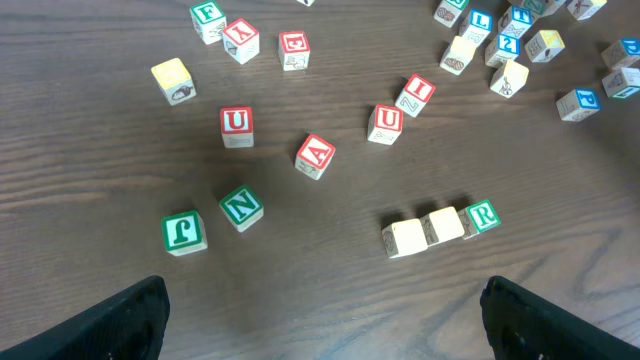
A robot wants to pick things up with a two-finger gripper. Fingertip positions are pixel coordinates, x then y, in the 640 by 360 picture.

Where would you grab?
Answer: [[157, 243], [217, 229]]

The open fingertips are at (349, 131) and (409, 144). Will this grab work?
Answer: Yes

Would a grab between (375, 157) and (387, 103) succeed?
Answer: Yes

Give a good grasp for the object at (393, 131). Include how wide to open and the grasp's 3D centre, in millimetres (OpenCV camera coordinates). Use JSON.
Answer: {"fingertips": [[358, 124], [402, 134]], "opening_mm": 52, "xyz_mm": [66, -58, 367]}

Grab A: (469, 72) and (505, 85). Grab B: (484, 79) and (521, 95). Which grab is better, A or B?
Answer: B

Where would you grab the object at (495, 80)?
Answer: [[485, 76], [521, 92]]

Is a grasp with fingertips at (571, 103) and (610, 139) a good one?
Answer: No

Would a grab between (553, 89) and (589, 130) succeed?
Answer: Yes

